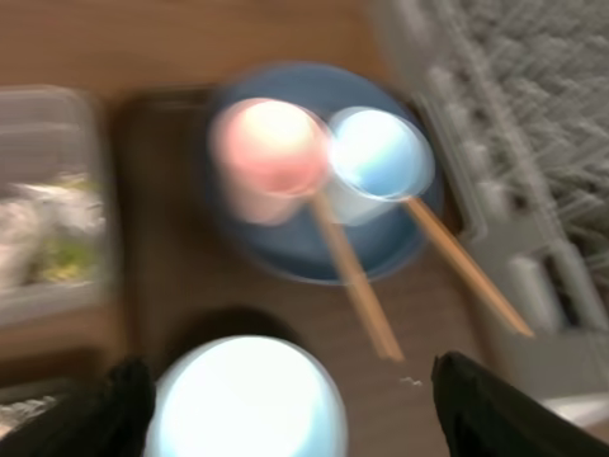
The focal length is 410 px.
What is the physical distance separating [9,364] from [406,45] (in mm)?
447

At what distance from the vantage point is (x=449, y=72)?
0.387 m

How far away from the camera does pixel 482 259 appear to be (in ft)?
1.225

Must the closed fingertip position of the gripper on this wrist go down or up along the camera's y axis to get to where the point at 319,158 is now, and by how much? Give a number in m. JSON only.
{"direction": "up", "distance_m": 0.084}

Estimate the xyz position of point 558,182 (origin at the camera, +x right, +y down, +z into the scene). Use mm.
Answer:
(268, -49, 443)

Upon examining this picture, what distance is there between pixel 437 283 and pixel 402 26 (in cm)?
26.4

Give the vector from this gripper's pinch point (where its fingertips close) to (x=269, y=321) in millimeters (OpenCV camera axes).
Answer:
(-24, 41, 236)

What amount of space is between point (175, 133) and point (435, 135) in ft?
0.808

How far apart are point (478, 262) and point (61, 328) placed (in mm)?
349

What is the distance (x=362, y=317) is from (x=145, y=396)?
0.910 ft

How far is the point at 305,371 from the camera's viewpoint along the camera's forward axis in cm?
30.5

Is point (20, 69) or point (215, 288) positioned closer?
point (215, 288)

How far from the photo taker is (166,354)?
0.995 feet

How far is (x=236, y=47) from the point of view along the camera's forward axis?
422 millimetres

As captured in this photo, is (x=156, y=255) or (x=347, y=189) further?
(x=156, y=255)

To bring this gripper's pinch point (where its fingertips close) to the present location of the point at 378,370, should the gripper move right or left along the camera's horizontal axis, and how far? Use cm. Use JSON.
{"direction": "right", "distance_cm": 6.5}

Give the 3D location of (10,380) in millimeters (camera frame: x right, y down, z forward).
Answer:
(-203, 105, 274)

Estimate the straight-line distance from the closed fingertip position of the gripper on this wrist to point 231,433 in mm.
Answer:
237

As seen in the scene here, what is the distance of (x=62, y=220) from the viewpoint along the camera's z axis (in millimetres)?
299

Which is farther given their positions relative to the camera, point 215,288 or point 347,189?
point 215,288

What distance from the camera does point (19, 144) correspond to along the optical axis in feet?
0.930

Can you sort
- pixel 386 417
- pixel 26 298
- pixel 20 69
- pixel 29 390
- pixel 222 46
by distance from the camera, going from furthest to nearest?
pixel 222 46, pixel 20 69, pixel 386 417, pixel 29 390, pixel 26 298

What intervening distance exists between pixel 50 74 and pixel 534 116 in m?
0.488

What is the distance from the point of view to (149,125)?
14.36 inches

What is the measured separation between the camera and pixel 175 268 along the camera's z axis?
32.7 centimetres

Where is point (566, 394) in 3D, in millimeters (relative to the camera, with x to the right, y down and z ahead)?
(199, 126, 318)

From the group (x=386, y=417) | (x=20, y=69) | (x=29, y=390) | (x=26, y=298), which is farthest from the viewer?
(x=20, y=69)
